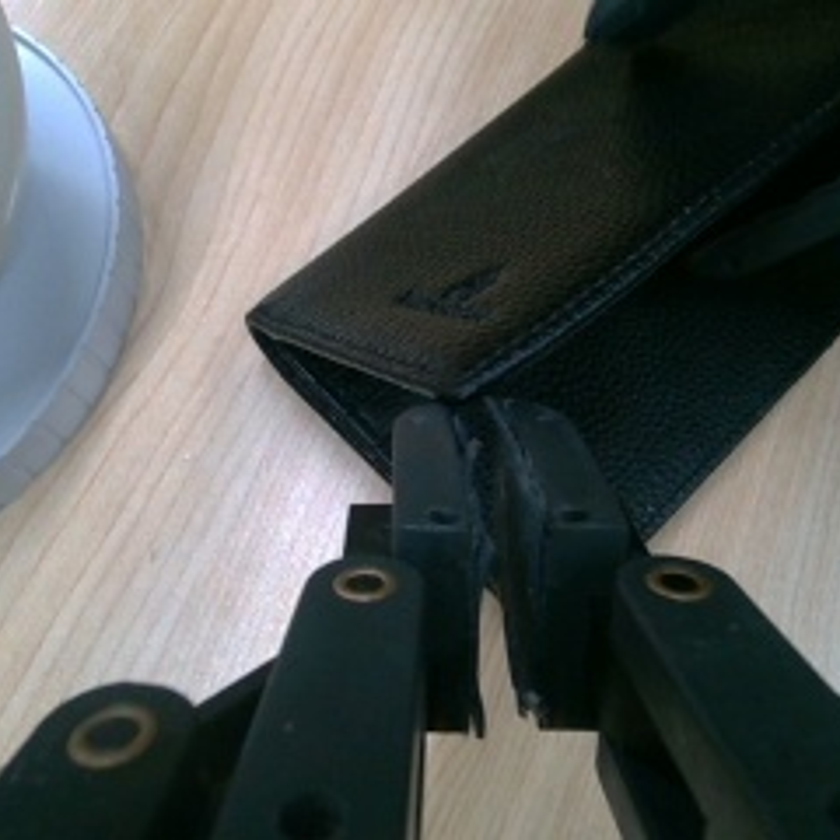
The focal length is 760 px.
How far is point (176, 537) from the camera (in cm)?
17.3
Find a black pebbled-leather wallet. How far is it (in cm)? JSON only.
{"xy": [614, 274], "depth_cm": 12.4}
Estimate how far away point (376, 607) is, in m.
0.068
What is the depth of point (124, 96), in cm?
21.5
